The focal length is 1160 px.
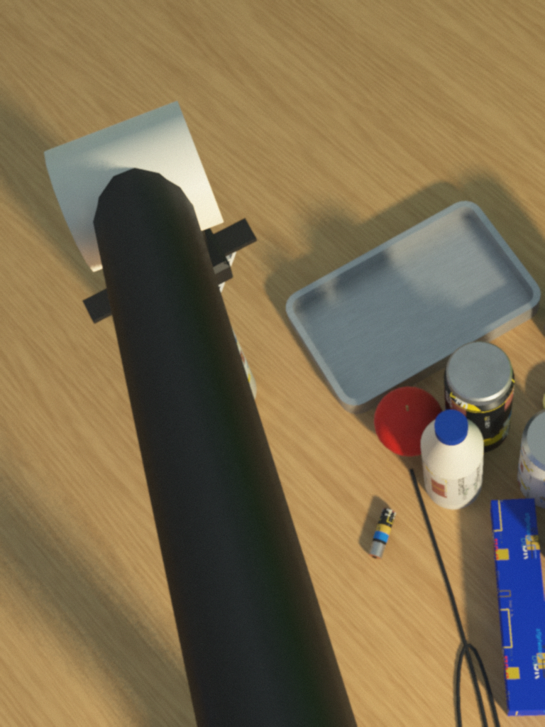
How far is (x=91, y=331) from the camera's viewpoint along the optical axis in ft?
4.347

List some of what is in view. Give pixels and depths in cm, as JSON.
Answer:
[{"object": "box", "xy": [520, 604], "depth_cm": 109.5}, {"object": "tray", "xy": [411, 305], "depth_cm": 127.3}]

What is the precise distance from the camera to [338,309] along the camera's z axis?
128.5 centimetres

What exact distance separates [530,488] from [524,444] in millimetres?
79

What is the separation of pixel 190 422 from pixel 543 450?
2.023ft

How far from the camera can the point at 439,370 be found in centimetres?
124.1

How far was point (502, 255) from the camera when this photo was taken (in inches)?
50.06

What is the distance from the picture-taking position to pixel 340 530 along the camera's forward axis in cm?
118.9

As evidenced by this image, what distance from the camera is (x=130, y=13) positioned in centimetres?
150.2

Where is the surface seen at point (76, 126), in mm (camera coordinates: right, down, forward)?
(-244, -294, 1443)

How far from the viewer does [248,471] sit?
501 millimetres

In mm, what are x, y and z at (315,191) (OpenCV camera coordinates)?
(50, -200, 1353)

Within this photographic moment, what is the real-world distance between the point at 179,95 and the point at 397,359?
45.3cm

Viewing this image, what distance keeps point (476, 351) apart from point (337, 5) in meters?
0.583

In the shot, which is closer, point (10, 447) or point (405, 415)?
point (405, 415)

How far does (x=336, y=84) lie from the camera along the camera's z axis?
1.409 meters

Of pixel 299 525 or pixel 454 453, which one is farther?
pixel 299 525
